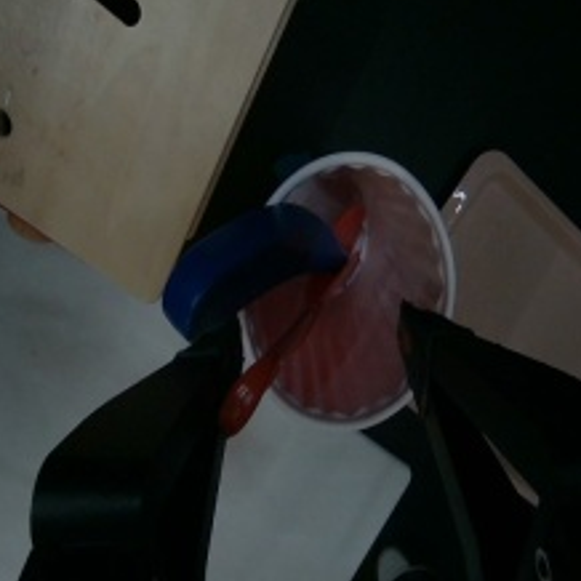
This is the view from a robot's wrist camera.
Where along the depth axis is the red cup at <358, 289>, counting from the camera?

The camera is separated from the red cup at <358, 289> by 28 cm.

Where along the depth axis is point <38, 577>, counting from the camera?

The camera is separated from point <38, 577> by 7 cm.

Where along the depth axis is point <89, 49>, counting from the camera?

The camera is separated from point <89, 49> by 16 cm.

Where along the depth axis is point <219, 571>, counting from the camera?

The camera is separated from point <219, 571> by 35 cm.

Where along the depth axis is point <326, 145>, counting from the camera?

The camera is separated from point <326, 145> by 29 cm.

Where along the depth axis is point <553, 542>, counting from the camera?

The camera is separated from point <553, 542> by 7 cm.

